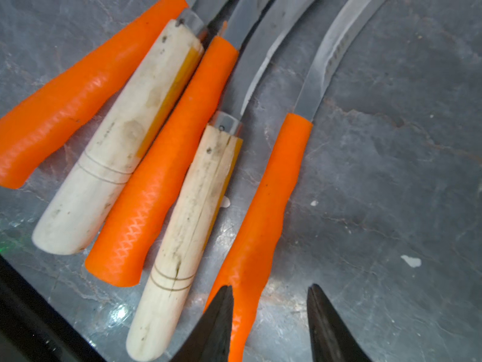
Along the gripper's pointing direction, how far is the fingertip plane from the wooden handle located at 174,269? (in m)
0.015

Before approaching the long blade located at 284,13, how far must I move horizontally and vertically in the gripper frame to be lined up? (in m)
right 0.007, then up 0.116

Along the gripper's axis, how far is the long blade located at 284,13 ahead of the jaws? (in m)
0.080

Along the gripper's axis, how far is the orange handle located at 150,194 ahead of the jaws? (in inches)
1.4

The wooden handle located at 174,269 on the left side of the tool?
Yes.

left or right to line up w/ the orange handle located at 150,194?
left

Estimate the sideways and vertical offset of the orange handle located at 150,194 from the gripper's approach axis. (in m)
left 0.069, then up 0.031

